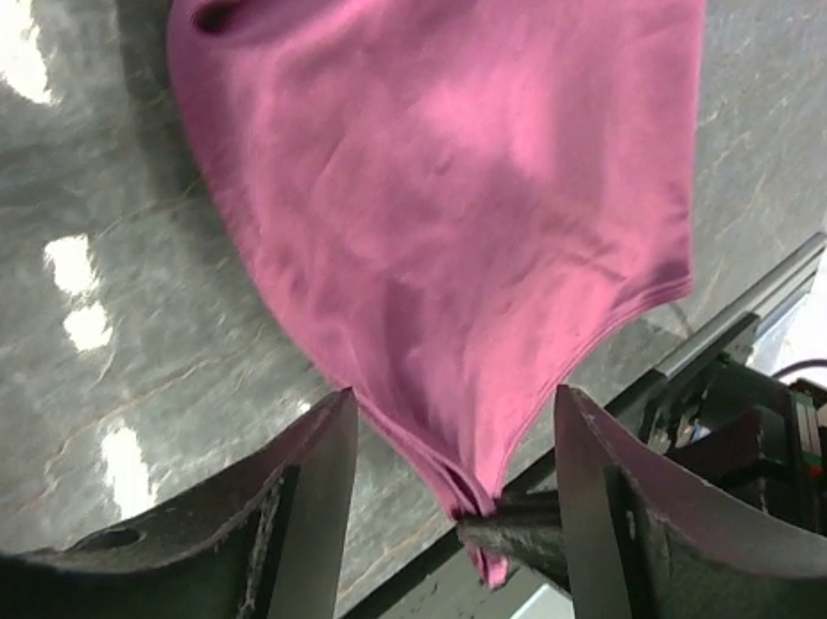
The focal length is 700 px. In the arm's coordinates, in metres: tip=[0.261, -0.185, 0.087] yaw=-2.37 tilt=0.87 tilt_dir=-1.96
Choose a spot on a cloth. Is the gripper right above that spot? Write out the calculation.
Cloth: at (437, 77)
Going straight down, the gripper lands at: (249, 280)
Error right in the image: about 0.074 m
Error up in the image: about 0.041 m
Image right, in the arm's axes = (cos(yaw), sin(yaw)) = (cos(-2.37), sin(-2.37)) = (-0.717, -0.697)
Image up, in the arm's axes = (-sin(yaw), cos(yaw)) = (0.697, -0.717)
Move = error right * image right + error up * image up = 0.074 * (-0.717, -0.697) + 0.041 * (0.697, -0.717) = (-0.024, -0.081) m
Target = tip + move = (0.261, -0.185) + (-0.024, -0.081) = (0.237, -0.266) m
Distance to move = sqrt((-0.024)^2 + (-0.081)^2) = 0.084 m
Lined up (within 0.02 m)? 0.084 >= 0.02, so no
